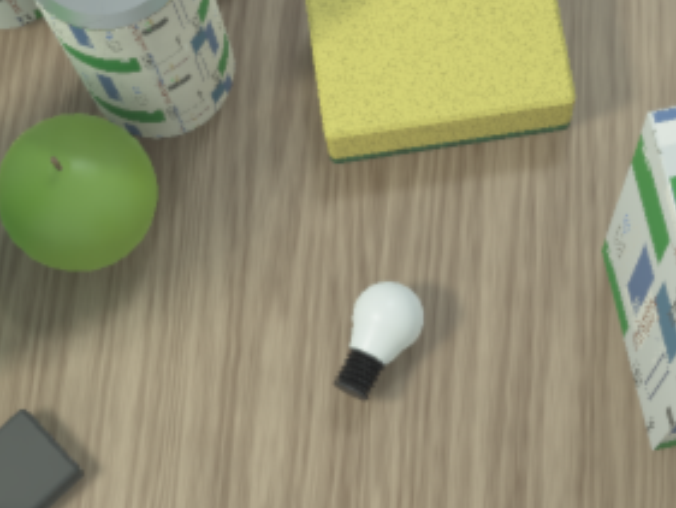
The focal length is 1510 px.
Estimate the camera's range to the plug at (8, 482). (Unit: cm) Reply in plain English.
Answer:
The range from the camera to the plug at (8, 482) is 63.0 cm.
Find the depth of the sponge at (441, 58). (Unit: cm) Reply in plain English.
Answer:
From the lens, the sponge at (441, 58) is about 64.8 cm away.
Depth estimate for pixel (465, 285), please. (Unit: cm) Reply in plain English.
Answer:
The scene depth at pixel (465, 285) is 65.4 cm.
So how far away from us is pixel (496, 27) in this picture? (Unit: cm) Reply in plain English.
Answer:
The image puts pixel (496, 27) at a depth of 65.0 cm.
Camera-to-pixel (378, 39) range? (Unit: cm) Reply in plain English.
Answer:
In this image, the depth of pixel (378, 39) is roughly 65.3 cm.
